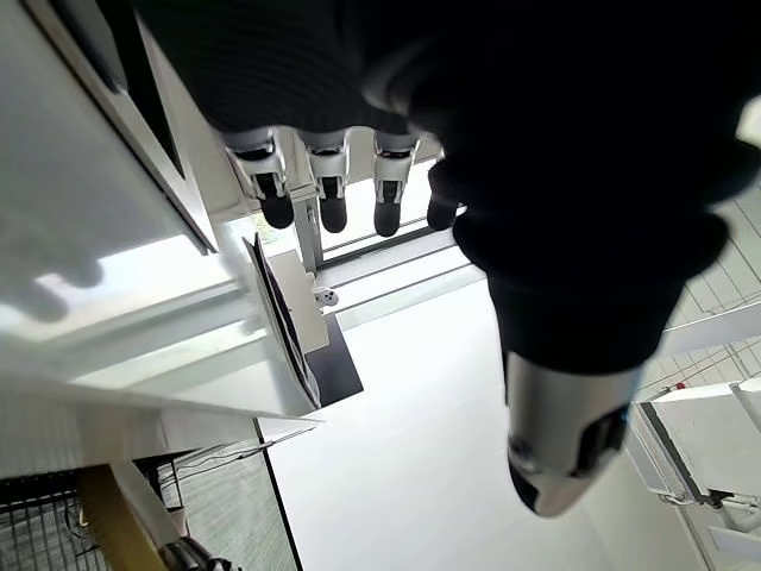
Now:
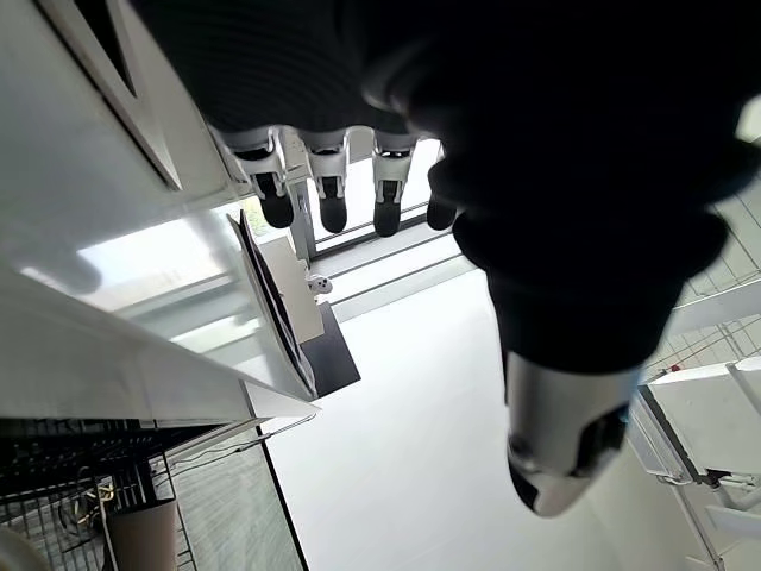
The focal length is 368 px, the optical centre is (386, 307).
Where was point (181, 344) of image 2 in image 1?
[224, 407]
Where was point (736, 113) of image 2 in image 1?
on the gripper
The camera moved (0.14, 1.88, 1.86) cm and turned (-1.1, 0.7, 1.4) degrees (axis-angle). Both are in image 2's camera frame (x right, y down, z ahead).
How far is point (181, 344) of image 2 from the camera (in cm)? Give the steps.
In image 1: (224, 407)
Lens distortion: small
Without the rotation = (224, 407) rotated by (1.1, -0.7, -1.4) degrees = (222, 404)
Disparity in y = 404 - 344 = 60 px
Pixels from centre = 404 - 307 = 97 px
Depth = (focal length * move down - pixels from centre * move ahead) / disparity = (368 * 1.88 - 97 * 1.86) / 60 = (691.84 - 180.42) / 60 = 511.42 / 60 = 8.5 cm
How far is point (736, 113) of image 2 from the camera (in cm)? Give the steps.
In image 1: it moves with the camera, so can't triangulate
Estimated depth ~ 4.3 cm
